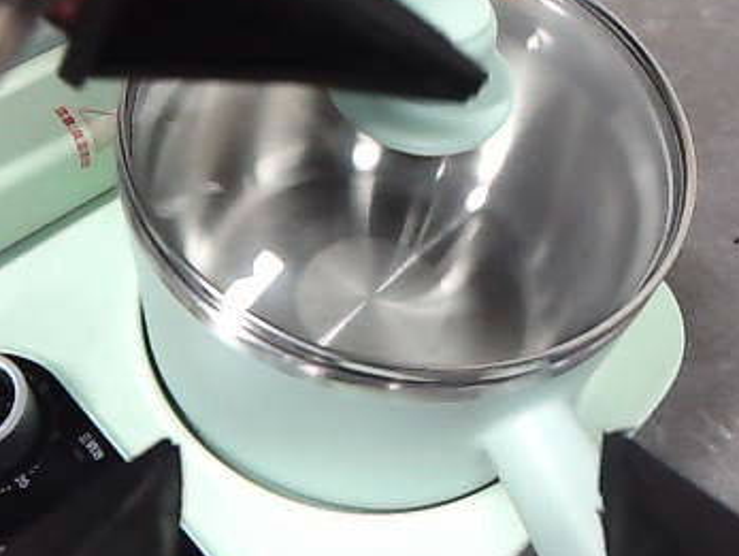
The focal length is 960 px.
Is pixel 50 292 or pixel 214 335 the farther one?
pixel 50 292

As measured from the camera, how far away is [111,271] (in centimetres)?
32.9

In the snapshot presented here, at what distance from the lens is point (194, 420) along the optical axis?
29.6 cm

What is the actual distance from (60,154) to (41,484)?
106mm

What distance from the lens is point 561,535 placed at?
0.238 meters

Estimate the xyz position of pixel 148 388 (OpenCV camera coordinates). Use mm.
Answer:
(-70, 35, 308)

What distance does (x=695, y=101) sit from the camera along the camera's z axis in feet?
1.589

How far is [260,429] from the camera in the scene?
10.29 inches

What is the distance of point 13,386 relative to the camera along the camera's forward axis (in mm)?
281

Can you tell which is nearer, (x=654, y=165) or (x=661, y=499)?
(x=661, y=499)

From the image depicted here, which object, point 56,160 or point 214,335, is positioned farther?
point 56,160

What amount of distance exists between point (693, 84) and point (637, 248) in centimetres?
26.7

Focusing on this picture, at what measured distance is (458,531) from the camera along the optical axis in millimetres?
294

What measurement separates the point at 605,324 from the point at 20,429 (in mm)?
166

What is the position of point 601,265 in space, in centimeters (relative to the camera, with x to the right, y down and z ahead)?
(6.6, -0.4, 27.1)

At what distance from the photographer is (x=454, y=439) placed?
246 mm
